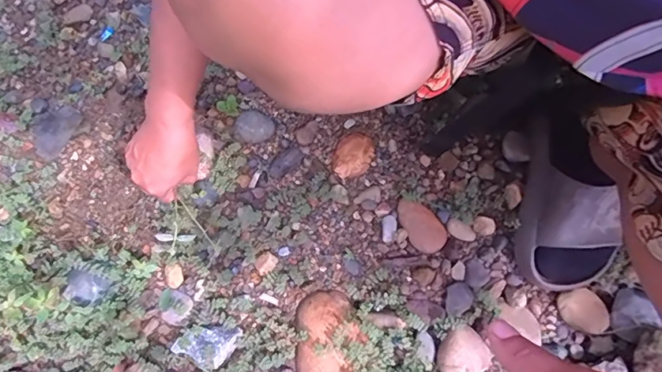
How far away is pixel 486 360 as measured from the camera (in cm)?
51.5

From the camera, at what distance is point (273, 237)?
1.799 ft

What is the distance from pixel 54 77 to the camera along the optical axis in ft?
1.90

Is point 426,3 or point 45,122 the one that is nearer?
point 426,3

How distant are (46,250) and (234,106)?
29.7cm

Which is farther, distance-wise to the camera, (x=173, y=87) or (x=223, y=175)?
(x=223, y=175)

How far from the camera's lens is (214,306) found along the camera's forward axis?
1.684ft

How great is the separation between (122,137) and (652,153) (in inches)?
21.47

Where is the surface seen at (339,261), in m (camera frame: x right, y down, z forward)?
(0.008, 0.093, 0.554)

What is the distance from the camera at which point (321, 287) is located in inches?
21.32

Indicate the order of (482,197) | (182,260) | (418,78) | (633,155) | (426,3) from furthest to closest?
1. (482,197)
2. (182,260)
3. (633,155)
4. (418,78)
5. (426,3)

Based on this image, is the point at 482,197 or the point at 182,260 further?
the point at 482,197

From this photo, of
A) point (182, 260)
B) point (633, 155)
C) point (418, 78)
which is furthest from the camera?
point (182, 260)

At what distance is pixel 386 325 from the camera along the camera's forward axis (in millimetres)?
519

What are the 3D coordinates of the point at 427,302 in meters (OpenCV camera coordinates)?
(0.112, 0.139, 0.544)

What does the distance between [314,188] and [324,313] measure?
15.7 centimetres

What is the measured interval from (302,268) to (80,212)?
0.29 m

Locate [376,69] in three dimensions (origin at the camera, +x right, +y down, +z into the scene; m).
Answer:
(0.023, -0.063, 0.247)

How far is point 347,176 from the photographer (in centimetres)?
57.9

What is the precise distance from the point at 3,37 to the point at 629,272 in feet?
2.85

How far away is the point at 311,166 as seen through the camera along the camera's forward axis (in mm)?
581

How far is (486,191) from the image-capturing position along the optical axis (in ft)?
1.93

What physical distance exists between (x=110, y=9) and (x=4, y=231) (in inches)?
13.57
